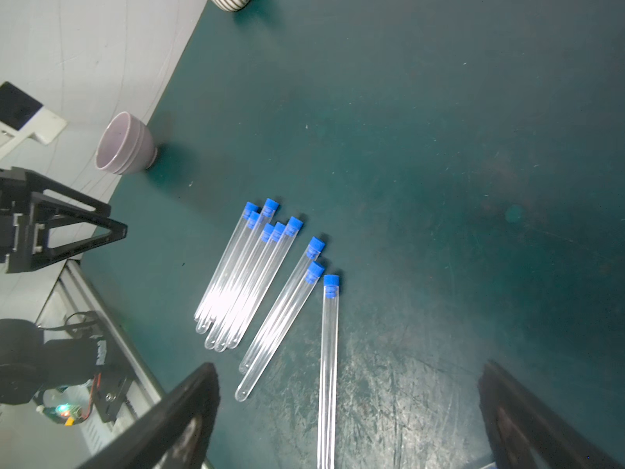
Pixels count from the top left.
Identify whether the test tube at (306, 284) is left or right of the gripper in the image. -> Left
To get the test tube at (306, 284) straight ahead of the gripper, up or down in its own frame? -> Down
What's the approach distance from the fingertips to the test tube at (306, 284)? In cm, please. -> 16.8 centimeters
